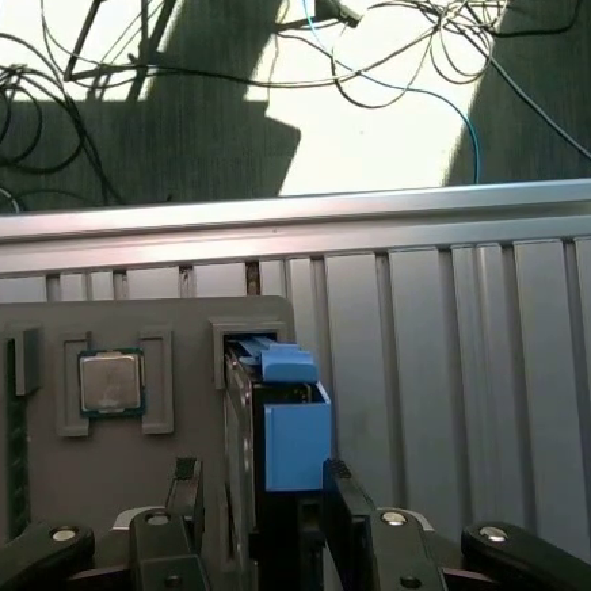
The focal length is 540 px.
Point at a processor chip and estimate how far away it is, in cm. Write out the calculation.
Location: (110, 374)
Opposite edges: (109, 352), (112, 414)
Span in pixels = √((112 - 109)² + (414 - 352)²) = 62 px
True span ≈ 3.5 cm
Depth = focal length · true span / span in pixels = 540 · 3.5 / 62 = 30.5 cm
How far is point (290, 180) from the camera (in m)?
1.18
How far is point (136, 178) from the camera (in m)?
1.17
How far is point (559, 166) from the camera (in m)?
1.21
